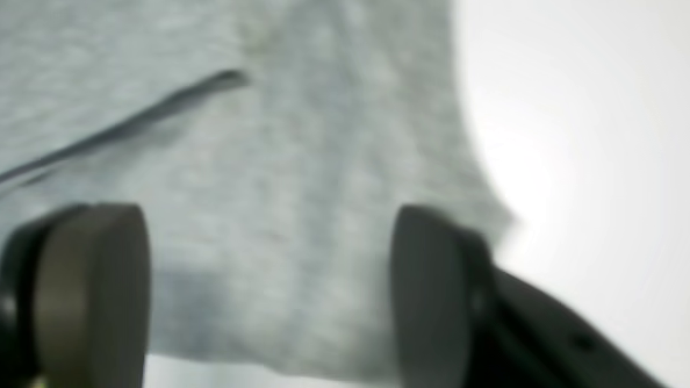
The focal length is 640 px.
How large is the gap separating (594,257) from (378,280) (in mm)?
58

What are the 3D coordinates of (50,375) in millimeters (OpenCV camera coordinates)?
(-38, 23, 77)

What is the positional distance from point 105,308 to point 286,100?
0.11m

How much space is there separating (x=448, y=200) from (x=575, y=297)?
0.04 meters

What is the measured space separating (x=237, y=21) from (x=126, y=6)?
0.117 ft

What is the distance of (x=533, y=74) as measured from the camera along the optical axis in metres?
0.19

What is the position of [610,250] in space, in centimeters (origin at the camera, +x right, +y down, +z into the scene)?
(7.0, 1.6, 18.0)

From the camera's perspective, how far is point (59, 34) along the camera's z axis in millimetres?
196

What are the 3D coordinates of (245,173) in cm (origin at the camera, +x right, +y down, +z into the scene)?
(-3.0, -0.6, 18.7)

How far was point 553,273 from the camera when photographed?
181 mm

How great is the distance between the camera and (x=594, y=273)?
0.18 meters

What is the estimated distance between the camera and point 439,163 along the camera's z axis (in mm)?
184

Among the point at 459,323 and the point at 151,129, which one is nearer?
the point at 459,323

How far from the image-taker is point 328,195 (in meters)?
0.18

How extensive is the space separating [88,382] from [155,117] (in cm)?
12.5

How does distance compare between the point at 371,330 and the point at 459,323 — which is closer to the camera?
the point at 459,323

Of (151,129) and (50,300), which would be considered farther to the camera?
(151,129)

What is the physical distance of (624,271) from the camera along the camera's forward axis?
17.9 cm

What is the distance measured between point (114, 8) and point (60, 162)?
0.05 metres

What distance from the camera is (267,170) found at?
0.19 metres

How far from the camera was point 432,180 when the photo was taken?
0.18m
